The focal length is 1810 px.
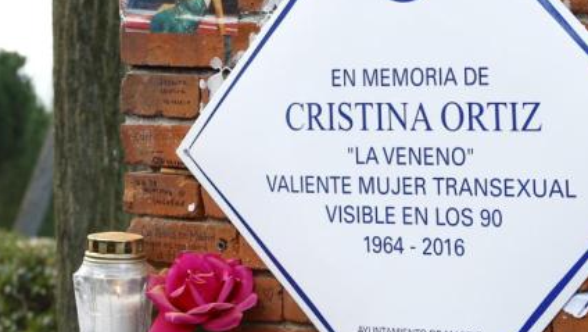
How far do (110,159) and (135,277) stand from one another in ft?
6.93

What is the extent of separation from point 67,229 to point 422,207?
2587mm

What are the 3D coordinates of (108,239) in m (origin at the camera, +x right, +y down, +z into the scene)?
(-0.35, 0.14, 3.53)

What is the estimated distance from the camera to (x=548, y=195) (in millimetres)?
3133

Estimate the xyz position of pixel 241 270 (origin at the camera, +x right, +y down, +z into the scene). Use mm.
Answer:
(-98, 197, 3476)

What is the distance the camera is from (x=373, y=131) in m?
3.38

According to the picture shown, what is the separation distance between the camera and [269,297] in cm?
352

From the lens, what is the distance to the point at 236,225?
3555mm

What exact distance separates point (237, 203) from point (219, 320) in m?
0.27

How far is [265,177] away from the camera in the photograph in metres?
3.52

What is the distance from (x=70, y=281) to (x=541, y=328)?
2.78m

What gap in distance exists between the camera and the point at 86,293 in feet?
11.6

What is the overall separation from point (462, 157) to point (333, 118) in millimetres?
303

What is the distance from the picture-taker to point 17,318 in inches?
376

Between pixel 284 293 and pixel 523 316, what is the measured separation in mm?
529

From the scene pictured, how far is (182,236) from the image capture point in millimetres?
3628

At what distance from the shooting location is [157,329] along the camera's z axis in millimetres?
3421

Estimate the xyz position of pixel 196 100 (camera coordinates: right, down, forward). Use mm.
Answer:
(-192, -129, 3598)
